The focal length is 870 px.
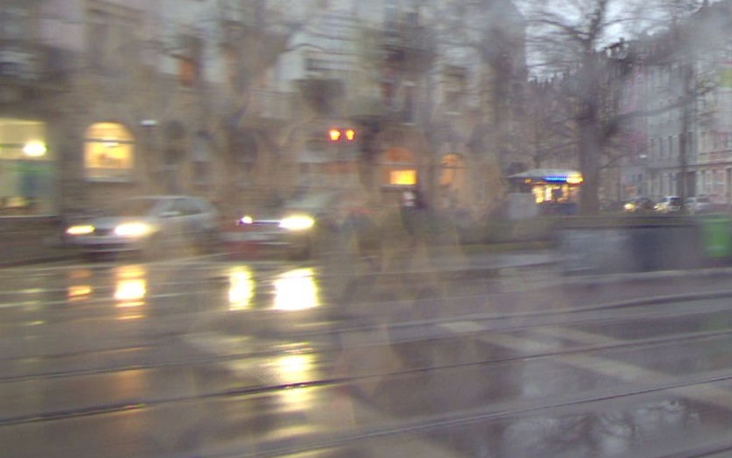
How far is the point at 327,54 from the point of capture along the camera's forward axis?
10025 mm

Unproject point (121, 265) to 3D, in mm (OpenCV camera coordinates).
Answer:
(-5260, 741, 20950)

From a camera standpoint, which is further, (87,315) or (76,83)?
(76,83)

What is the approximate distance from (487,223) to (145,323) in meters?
13.2

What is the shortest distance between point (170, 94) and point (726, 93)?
24.8 m

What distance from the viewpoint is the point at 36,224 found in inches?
1166

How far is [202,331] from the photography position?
363 inches

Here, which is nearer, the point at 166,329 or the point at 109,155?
the point at 166,329

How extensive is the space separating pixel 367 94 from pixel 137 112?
959 inches

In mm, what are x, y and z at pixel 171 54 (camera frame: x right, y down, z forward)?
(-7021, -6304, 34378)

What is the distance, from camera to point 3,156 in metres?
28.4

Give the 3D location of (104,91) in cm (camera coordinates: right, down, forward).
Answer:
(-866, -453, 3181)

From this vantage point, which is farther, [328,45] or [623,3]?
[623,3]

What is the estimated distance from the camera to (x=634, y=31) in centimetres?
2794

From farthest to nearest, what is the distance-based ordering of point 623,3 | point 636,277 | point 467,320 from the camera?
point 623,3 → point 467,320 → point 636,277

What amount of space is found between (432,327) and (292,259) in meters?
1.83

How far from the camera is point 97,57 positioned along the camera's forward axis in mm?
31799

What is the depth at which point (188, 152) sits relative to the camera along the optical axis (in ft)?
116

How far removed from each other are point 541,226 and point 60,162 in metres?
16.3

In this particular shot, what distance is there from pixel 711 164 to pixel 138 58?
2410 cm

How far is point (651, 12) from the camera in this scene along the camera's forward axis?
28.7 meters

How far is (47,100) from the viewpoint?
2976cm

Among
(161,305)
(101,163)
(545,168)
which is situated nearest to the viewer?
(161,305)
